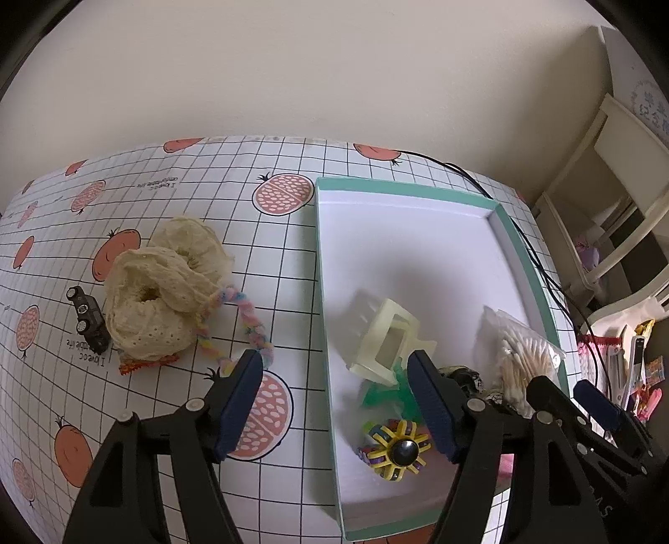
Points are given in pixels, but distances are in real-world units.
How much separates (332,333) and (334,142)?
0.865 ft

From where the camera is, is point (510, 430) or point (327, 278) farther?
point (327, 278)

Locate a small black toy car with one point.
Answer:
(87, 320)

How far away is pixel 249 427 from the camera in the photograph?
15.2 centimetres

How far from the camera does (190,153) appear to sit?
0.928 feet

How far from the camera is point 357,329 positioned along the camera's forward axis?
0.640 ft

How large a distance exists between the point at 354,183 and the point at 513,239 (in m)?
0.196

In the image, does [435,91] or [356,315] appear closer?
[356,315]

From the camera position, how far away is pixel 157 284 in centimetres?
14.7

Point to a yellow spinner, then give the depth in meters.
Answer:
[395,450], 0.117 meters

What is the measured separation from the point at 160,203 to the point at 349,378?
0.892 ft

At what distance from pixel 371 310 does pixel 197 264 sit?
14.0cm

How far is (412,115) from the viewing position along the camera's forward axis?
1.014ft

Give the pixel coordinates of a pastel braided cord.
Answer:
(247, 322)

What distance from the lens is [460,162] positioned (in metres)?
0.366

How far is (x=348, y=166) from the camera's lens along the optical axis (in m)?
0.294

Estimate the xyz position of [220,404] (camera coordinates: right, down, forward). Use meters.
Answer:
(-0.037, 0.038, 0.072)

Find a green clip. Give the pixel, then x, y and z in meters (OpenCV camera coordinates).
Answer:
(383, 393), at (0.034, 0.073, 0.162)

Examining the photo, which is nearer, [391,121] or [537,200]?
[391,121]

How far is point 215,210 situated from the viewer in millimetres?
237

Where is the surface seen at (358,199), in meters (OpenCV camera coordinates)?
(0.026, -0.090, 0.253)
